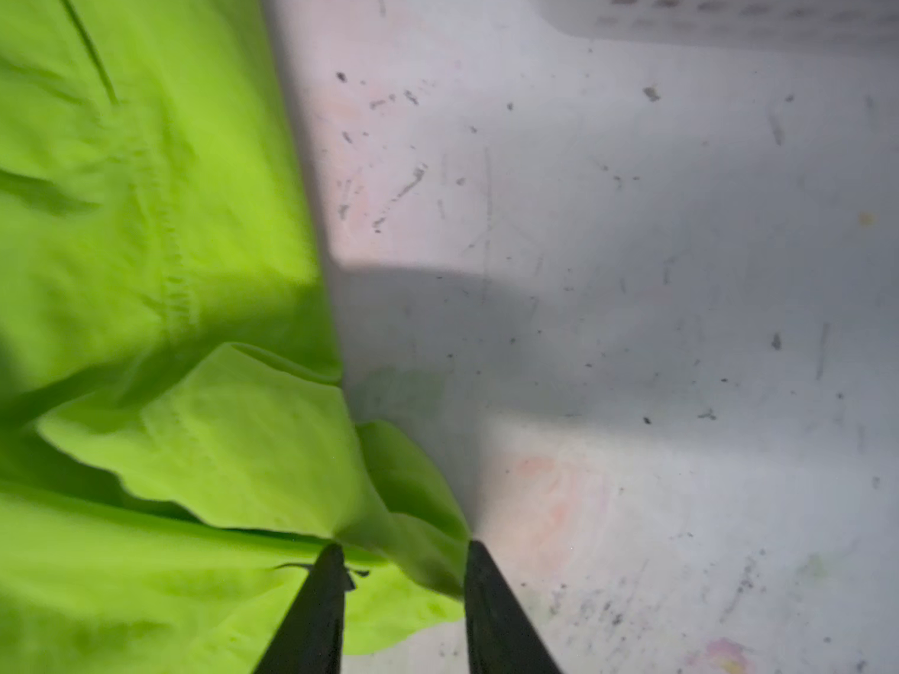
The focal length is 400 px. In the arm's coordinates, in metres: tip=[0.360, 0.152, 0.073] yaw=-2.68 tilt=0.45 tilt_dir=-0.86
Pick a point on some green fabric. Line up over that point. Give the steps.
Green fabric: at (42, 96)
Spot straight below the gripper: (410, 482)
Gap right in the picture ≈ -0.131 m
Gap up in the picture ≈ 0.130 m
Picture right, in the arm's axes = (cos(yaw), sin(yaw)) = (cos(-2.68), sin(-2.68)) = (-0.895, -0.445)
Picture up, in the arm's axes = (-sin(yaw), cos(yaw)) = (0.445, -0.895)
Move = gap right × picture right + gap up × picture up = -0.131 × (-0.895, -0.445) + 0.130 × (0.445, -0.895) = (0.175, -0.058) m
New position = tip + move = (0.360, 0.152) + (0.175, -0.058) = (0.535, 0.094) m
Length of the move = √(0.175² + (-0.058)²) = 0.184 m
Lined up before moving (within 0.02 m)? 0.184 ≥ 0.02, so no
